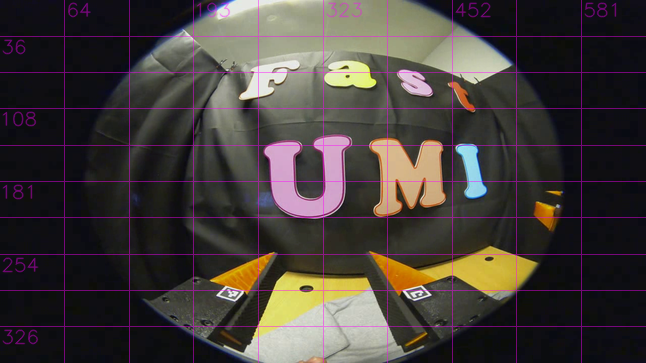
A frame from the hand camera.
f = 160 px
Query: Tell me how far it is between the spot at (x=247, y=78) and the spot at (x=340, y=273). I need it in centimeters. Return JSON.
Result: {"result_cm": 115.9}
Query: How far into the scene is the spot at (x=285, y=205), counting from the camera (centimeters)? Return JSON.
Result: {"result_cm": 55.2}
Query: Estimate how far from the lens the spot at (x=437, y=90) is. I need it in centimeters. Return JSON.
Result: {"result_cm": 54.5}
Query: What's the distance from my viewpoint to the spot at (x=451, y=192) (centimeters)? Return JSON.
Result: {"result_cm": 51.3}
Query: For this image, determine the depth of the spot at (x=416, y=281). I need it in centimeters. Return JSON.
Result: {"result_cm": 7.5}
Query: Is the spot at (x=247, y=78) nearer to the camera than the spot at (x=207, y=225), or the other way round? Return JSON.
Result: {"result": "spot at (x=207, y=225)"}
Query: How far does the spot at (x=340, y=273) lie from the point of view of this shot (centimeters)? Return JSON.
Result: {"result_cm": 56.0}
